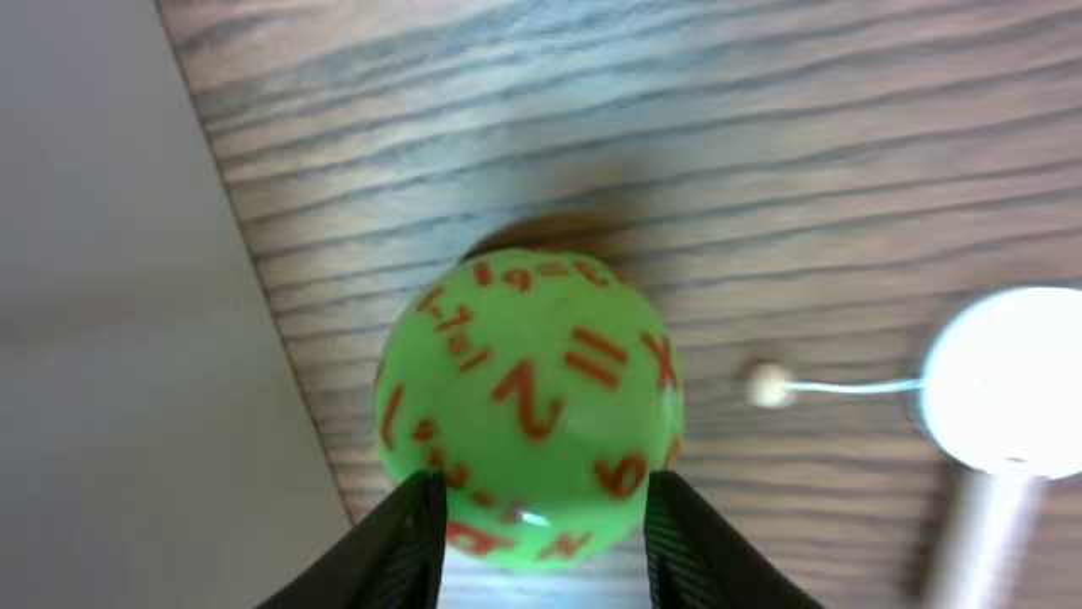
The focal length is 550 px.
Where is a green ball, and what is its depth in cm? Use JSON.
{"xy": [531, 386], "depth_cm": 8.9}
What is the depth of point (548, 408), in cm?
8.8
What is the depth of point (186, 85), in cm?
13.9
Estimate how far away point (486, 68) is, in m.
0.134
